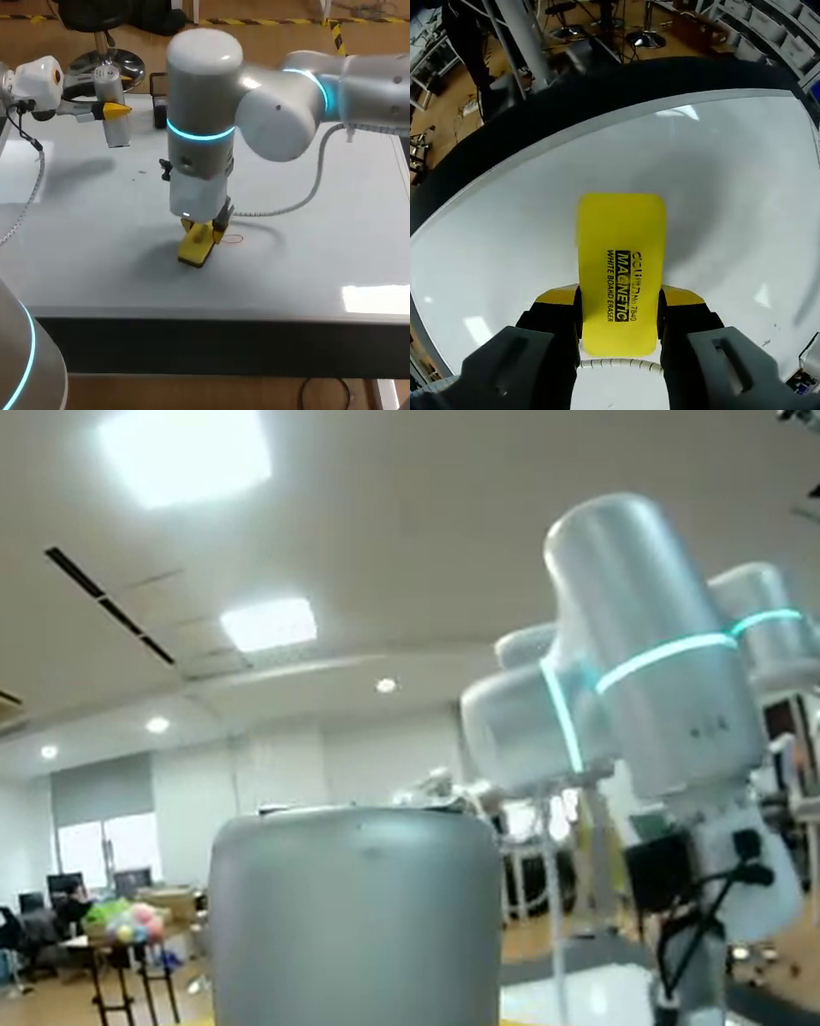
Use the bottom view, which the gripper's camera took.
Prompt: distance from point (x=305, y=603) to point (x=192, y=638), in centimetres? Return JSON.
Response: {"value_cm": 87.0}

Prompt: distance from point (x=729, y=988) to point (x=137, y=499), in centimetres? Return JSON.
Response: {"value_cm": 250.3}

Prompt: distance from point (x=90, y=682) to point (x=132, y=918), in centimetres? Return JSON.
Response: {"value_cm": 243.6}

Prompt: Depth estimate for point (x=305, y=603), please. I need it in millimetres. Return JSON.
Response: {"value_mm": 3209}

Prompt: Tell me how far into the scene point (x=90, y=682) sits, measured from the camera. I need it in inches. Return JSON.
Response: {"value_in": 133.8}

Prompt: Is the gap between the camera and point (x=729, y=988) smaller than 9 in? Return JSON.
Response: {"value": false}

